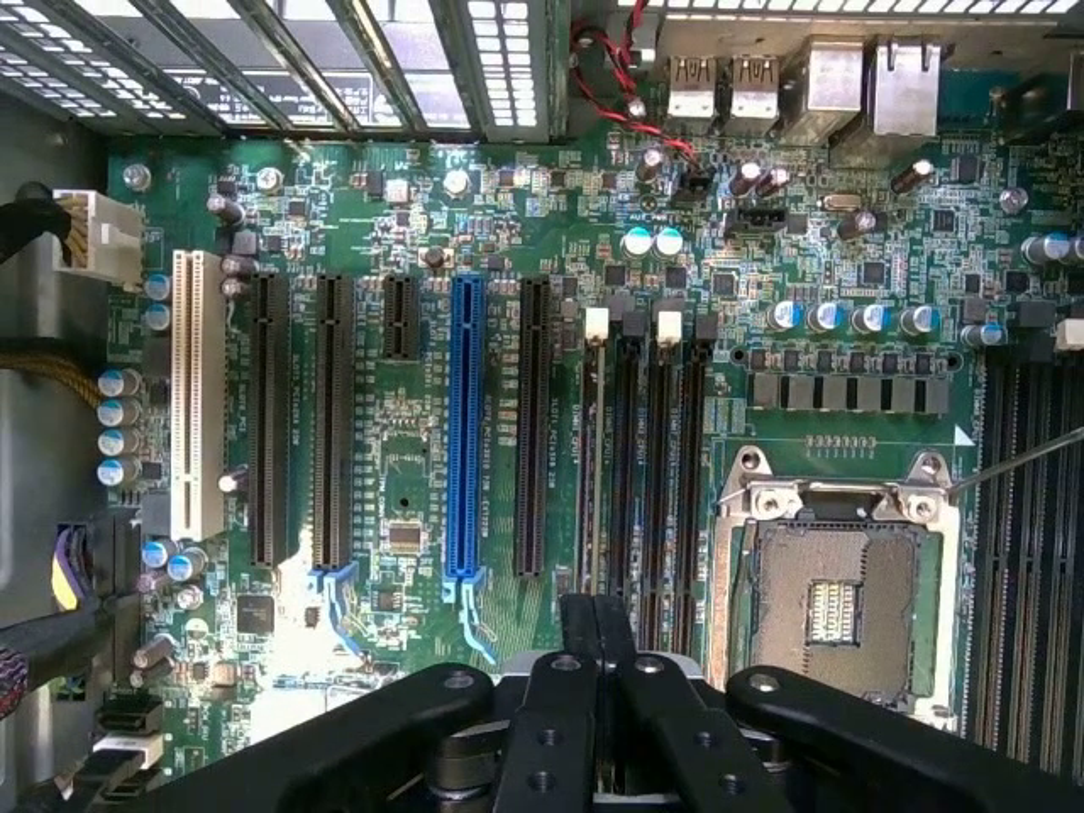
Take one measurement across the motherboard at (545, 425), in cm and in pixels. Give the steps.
Physical span: about 26.8 cm
Opposite edges: (119, 451), (983, 400)
Span in the image = sqrt((983 - 119)^2 + (451 - 400)^2) = 866 px
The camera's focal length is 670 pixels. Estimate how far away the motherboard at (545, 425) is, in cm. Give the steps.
Distance from the camera = focal length * physical span / span in the image = 670 * 26.8 / 866 = 20.7 cm
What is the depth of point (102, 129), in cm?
20.2
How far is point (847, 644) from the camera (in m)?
0.21
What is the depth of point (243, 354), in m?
0.21
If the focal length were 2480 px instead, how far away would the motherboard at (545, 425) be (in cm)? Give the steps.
Distance from the camera = focal length * physical span / span in the image = 2480 * 26.8 / 866 = 76.7 cm
